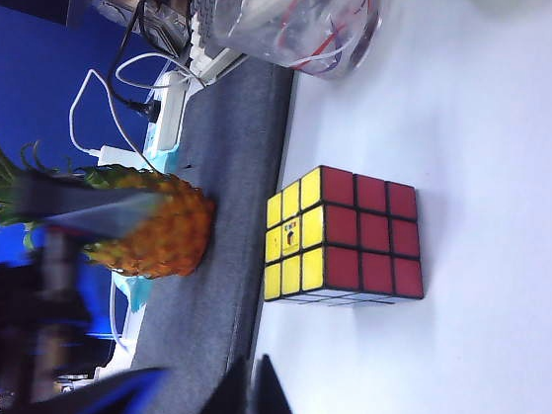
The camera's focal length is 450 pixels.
Going by the photo, to move the cube near (343, 233) to where the pineapple is, would you go right or left?
=> left
Taking the pineapple as the reference, is the cube near (343, 233) closer or farther from the camera's point of view?
=> closer
